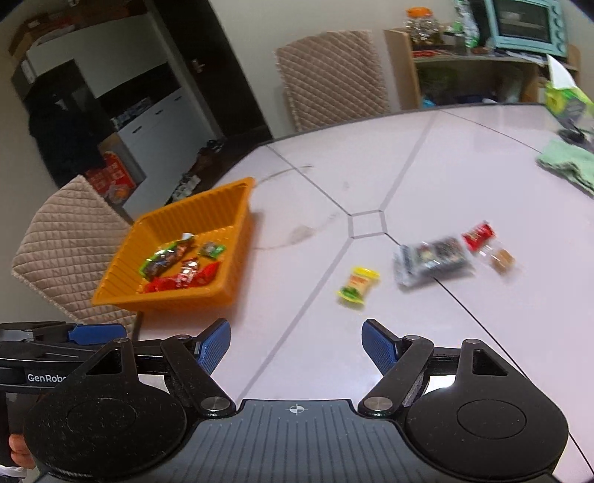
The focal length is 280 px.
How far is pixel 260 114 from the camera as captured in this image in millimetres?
2823

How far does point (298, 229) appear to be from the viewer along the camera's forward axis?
0.402 m

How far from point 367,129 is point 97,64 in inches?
94.55

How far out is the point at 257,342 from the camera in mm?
299

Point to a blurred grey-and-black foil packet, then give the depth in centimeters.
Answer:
(430, 259), 26.5 centimeters

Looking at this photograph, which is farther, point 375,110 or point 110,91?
point 110,91

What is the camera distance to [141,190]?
2000mm

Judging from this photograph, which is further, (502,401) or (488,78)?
(488,78)

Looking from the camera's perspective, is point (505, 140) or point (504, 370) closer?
point (504, 370)

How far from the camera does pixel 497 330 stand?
0.688 feet

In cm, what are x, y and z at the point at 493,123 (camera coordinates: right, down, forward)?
(41.9, -28.3, 42.9)

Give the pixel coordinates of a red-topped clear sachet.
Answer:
[485,243]

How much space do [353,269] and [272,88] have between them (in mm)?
1325

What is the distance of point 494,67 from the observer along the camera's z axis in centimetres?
88.6

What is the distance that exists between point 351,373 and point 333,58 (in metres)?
1.171

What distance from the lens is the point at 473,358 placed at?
0.072m

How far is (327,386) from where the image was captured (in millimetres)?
241

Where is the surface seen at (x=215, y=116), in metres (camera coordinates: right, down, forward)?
(-0.975, -1.674, 2.920)

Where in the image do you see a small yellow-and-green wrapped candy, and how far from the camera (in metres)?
[357, 285], 0.287 metres

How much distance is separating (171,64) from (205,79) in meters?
0.459
